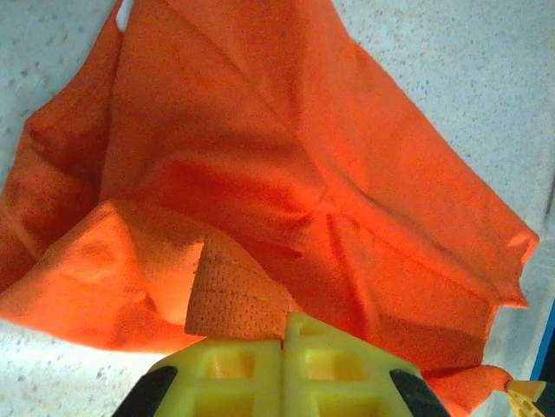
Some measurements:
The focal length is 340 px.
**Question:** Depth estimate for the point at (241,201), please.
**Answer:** 0.218 m

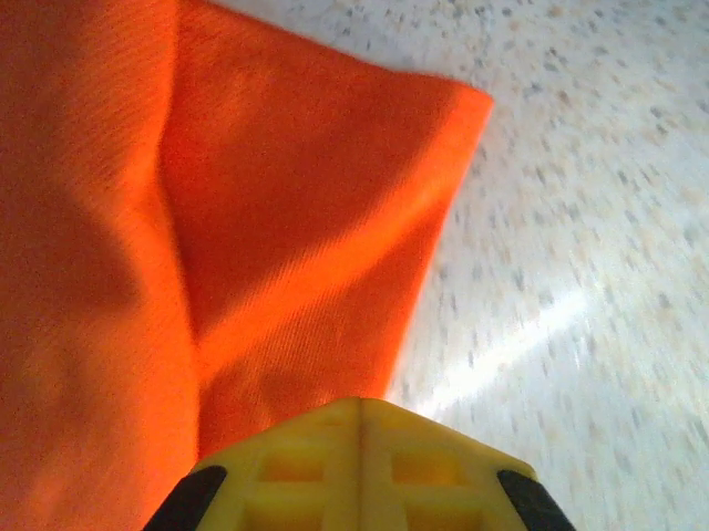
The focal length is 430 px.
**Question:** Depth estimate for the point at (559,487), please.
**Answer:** 0.135 m

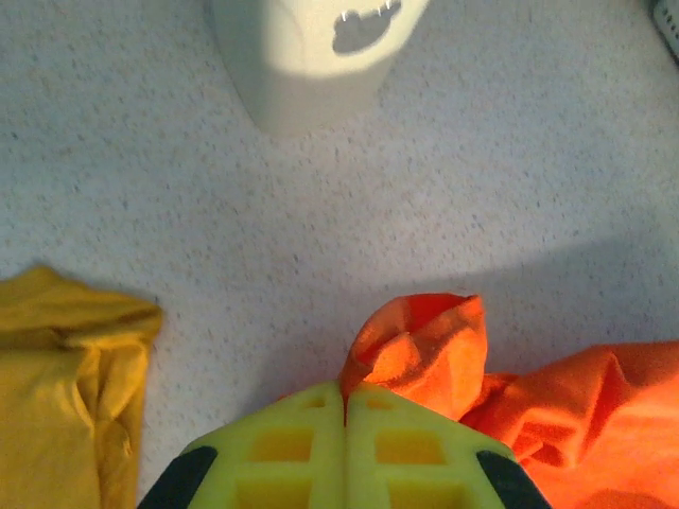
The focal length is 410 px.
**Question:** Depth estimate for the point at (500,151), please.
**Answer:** 0.404 m

